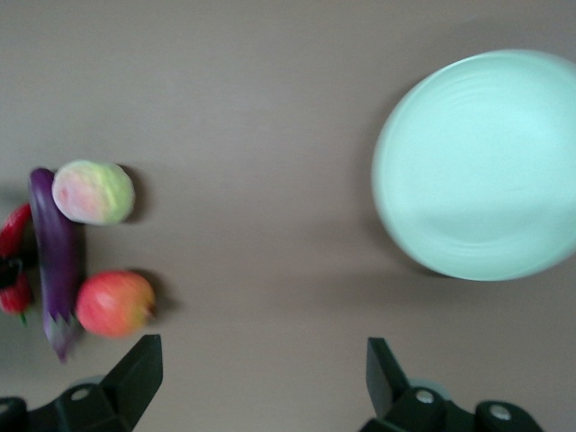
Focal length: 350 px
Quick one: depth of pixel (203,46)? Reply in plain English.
Pixel (203,46) sits 0.385 m from the camera.
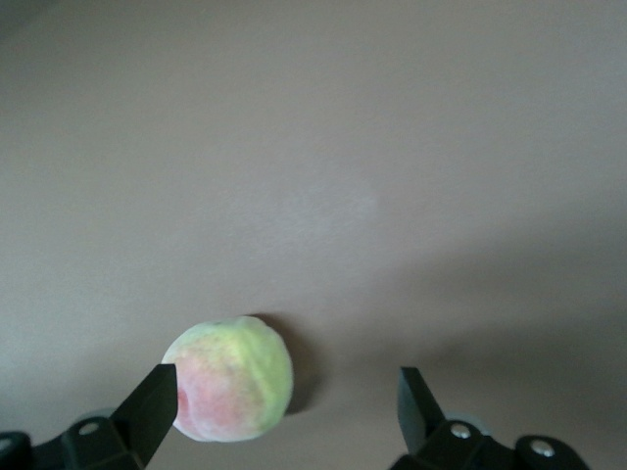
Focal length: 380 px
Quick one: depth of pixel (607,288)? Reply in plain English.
Pixel (607,288) sits 0.209 m from the camera.
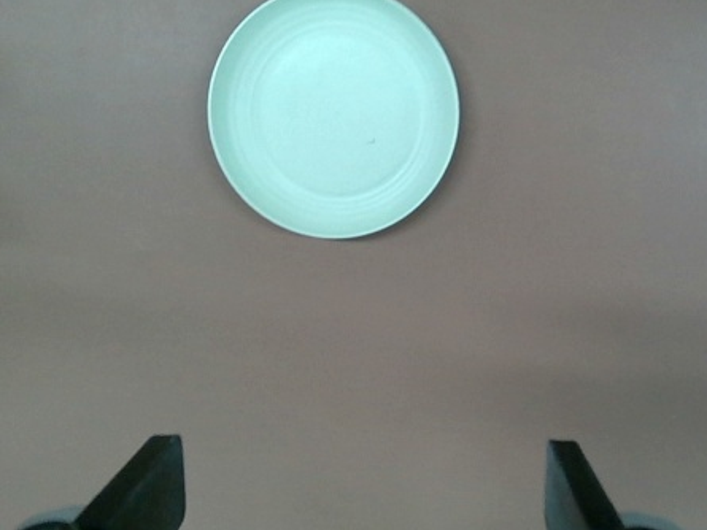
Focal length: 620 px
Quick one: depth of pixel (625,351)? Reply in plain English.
Pixel (625,351) sits 0.582 m from the camera.
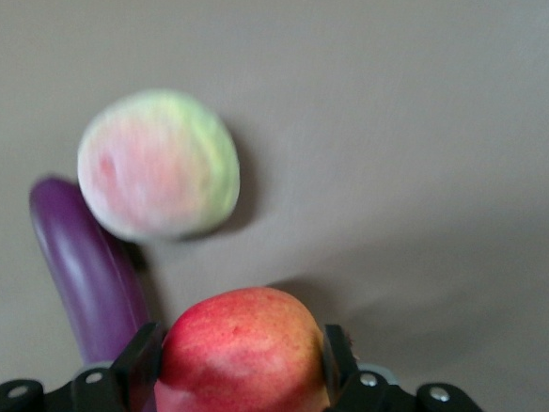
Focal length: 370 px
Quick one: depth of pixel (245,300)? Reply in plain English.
Pixel (245,300) sits 0.147 m from the camera.
